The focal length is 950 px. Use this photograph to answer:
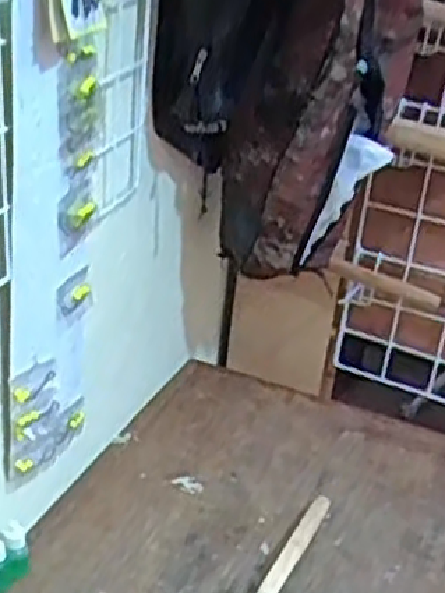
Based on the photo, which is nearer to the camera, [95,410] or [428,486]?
[95,410]

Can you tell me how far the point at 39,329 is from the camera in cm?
76.5

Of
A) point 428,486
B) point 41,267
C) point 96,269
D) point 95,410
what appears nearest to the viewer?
point 41,267

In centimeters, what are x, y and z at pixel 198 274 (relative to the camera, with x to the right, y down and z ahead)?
(-2.7, -2.5, 108.0)

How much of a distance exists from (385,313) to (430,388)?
117 mm

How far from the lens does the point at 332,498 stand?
96.7 cm

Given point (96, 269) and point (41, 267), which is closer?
point (41, 267)

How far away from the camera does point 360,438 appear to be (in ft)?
3.48

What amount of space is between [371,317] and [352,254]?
0.09 m

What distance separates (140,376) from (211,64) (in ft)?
1.14

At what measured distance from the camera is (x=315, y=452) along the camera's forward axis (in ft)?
3.37

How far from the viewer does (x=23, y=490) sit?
82.0 centimetres

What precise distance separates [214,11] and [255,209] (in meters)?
0.23

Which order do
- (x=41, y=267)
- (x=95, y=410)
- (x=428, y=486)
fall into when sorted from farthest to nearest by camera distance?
(x=428, y=486)
(x=95, y=410)
(x=41, y=267)

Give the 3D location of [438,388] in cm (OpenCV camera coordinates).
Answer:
(25.9, 11.2, 116.3)

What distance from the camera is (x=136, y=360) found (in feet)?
3.27

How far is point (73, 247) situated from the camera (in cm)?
75.9

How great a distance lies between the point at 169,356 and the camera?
1096 millimetres

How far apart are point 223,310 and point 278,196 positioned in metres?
0.23

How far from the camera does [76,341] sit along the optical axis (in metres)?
0.81

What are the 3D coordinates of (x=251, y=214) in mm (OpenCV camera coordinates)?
(28, -82, 973)

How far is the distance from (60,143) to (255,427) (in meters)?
0.45
